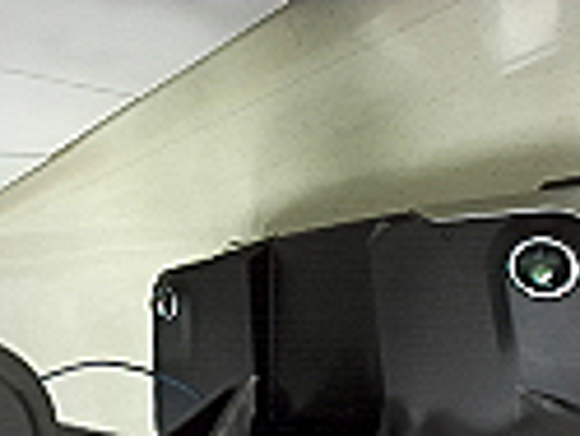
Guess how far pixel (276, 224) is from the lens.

902 millimetres.

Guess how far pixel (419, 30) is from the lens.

698 millimetres.

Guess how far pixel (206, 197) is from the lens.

1042 millimetres.

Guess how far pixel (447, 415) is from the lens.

398 millimetres.

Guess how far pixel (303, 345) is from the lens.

556 millimetres.

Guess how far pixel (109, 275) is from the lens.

1328 millimetres.

